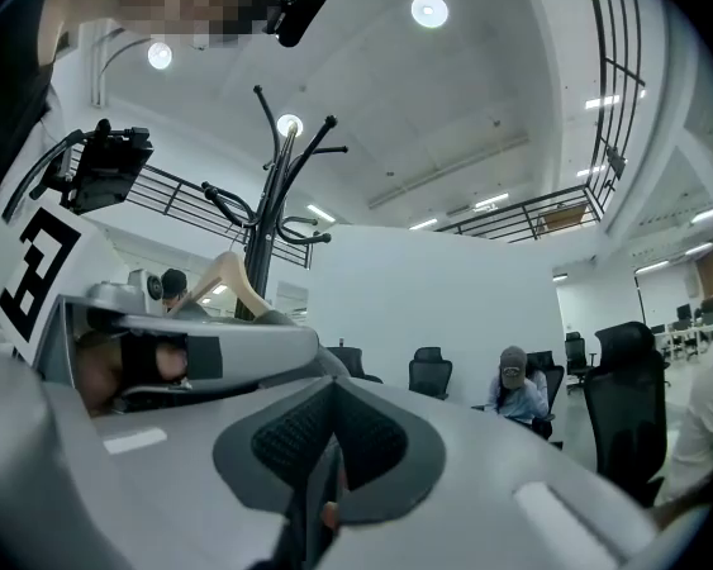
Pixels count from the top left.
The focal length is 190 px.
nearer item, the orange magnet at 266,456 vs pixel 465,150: Can't see any orange magnet
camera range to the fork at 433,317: Fork not visible
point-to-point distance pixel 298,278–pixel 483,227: 4.17 m
